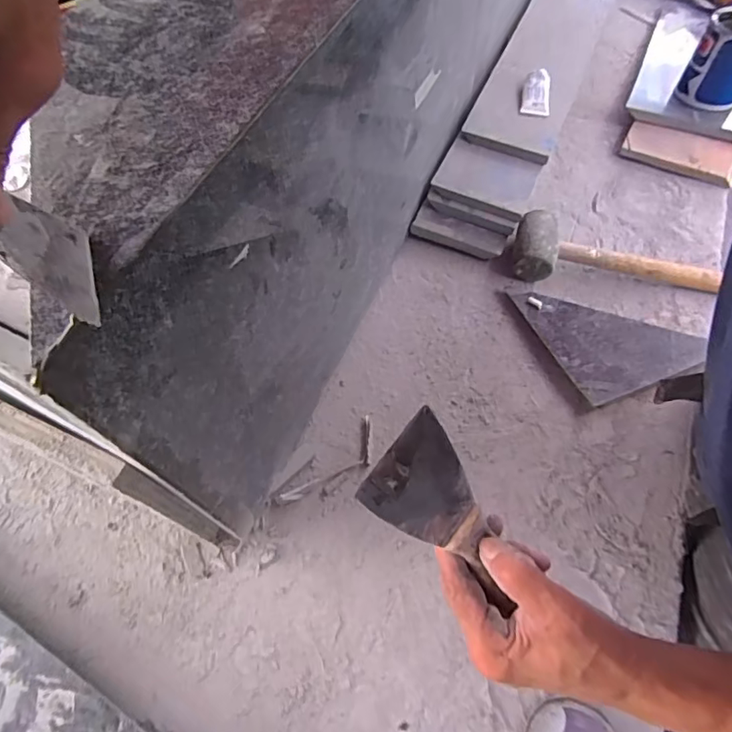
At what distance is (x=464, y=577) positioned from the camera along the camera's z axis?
0.333m

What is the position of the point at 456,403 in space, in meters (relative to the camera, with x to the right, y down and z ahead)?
(0.118, 0.047, 0.666)

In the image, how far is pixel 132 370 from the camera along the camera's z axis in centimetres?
26.9

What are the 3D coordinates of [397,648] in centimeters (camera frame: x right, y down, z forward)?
(3.0, 29.0, 53.4)

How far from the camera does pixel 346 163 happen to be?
45.3 centimetres

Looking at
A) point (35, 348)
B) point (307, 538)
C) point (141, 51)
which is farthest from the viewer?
point (307, 538)

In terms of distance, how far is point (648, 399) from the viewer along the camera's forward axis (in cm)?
65.5

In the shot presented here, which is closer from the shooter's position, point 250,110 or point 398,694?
point 250,110

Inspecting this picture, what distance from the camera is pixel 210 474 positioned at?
41.7 centimetres

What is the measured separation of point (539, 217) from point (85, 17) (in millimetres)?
611

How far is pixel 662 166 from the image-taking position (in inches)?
33.85

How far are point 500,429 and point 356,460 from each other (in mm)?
188

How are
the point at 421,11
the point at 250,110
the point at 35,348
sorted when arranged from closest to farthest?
the point at 35,348
the point at 250,110
the point at 421,11

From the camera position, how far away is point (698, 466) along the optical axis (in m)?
0.527

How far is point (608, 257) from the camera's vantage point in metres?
0.733

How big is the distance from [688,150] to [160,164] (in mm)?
938

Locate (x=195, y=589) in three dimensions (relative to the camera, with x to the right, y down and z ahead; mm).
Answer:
(-192, 246, 559)

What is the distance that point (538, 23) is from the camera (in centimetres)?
93.7

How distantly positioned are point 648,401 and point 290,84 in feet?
1.909

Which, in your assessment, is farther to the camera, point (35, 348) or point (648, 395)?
point (648, 395)

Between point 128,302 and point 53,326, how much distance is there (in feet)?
0.123

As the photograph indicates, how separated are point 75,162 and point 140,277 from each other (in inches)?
3.78

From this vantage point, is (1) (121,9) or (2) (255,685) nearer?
(1) (121,9)
